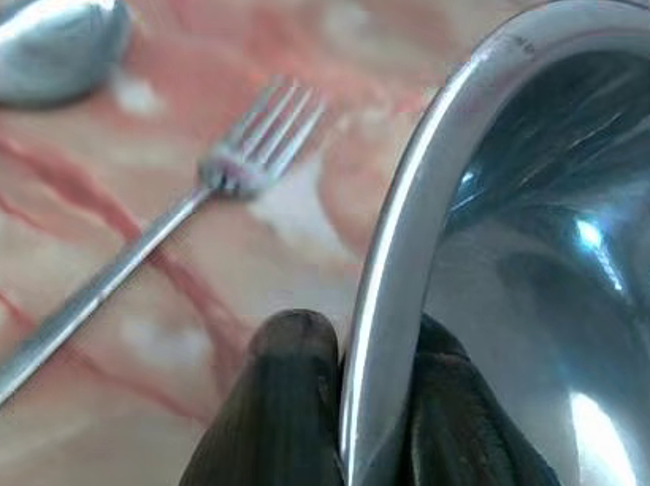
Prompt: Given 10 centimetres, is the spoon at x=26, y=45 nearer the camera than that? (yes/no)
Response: no

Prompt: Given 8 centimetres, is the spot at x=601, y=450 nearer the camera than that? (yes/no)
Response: no

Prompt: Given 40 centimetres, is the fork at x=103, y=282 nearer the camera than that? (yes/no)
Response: yes

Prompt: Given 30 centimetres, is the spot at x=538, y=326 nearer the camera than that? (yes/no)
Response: yes

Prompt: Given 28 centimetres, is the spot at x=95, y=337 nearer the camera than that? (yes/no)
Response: yes

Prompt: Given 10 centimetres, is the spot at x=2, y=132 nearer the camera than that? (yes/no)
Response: no

